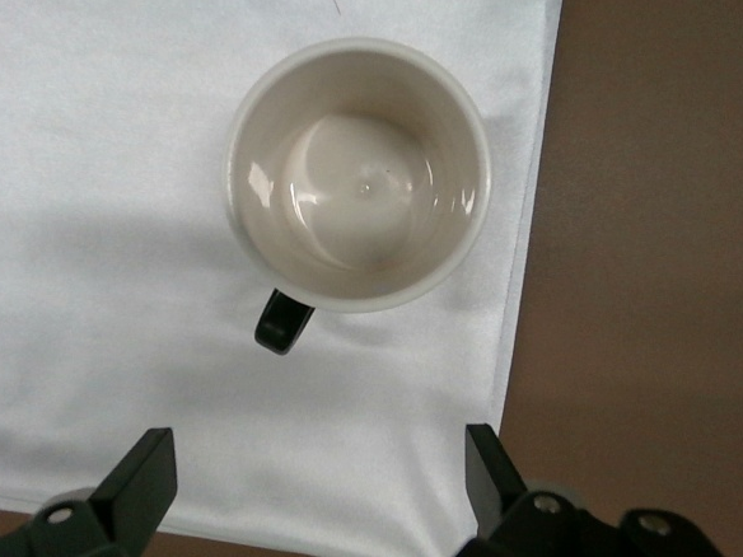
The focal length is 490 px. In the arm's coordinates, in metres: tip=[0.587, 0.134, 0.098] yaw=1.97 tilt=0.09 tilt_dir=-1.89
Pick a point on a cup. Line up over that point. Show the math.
Cup: pixel (358, 169)
Where the gripper would land: (343, 359)
Gap right in the picture ≈ 0.009 m
Gap up in the picture ≈ 0.097 m
Picture right, in the arm's axes = (cos(yaw), sin(yaw)) = (cos(1.97), sin(1.97)) = (-0.389, 0.921)
Picture up, in the arm's axes = (-sin(yaw), cos(yaw)) = (-0.921, -0.389)
Move = gap right × picture right + gap up × picture up = 0.009 × (-0.389, 0.921) + 0.097 × (-0.921, -0.389) = (-0.093, -0.029) m
Target = tip + move = (0.587, 0.134) + (-0.093, -0.029) = (0.494, 0.105) m
Distance to move = √((-0.093)² + (-0.029)²) = 0.097 m
Lined up before moving (within 0.02 m)? 0.097 ≥ 0.02, so no
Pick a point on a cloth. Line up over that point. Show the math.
Cloth: pixel (103, 295)
Where the gripper would land: (343, 359)
Gap right in the picture ≈ -0.129 m
Gap up in the picture ≈ 0.034 m
Picture right, in the arm's axes = (cos(yaw), sin(yaw)) = (cos(1.97), sin(1.97)) = (-0.389, 0.921)
Picture up, in the arm's axes = (-sin(yaw), cos(yaw)) = (-0.921, -0.389)
Move = gap right × picture right + gap up × picture up = -0.129 × (-0.389, 0.921) + 0.034 × (-0.921, -0.389) = (0.019, -0.132) m
Target = tip + move = (0.587, 0.134) + (0.019, -0.132) = (0.606, 0.002) m
Distance to move = √(0.019² + (-0.132)²) = 0.133 m
Lined up before moving (within 0.02 m)? 0.133 ≥ 0.02, so no
